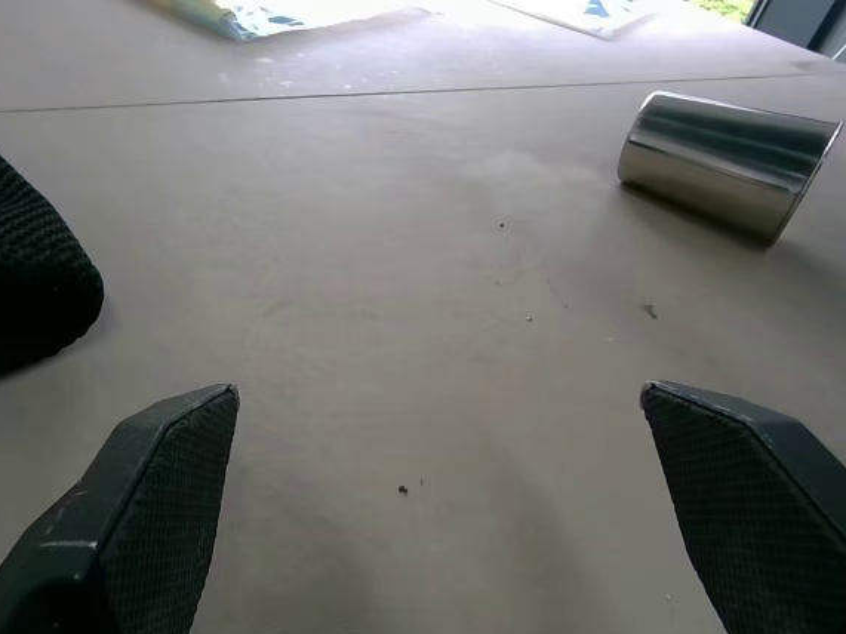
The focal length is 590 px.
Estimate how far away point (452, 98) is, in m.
0.34
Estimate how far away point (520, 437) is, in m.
0.16
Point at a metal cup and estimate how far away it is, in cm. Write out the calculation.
Position in the image: (741, 166)
Endpoints: (639, 112), (809, 186)
Apparent size = sqrt((809 - 639)^2 + (186 - 112)^2) = 185 px
Physical size ≈ 7.7 cm
Depth = focal length * physical size / apparent size = 590 * 7.7 / 185 = 24.6 cm
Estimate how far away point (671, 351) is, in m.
0.19
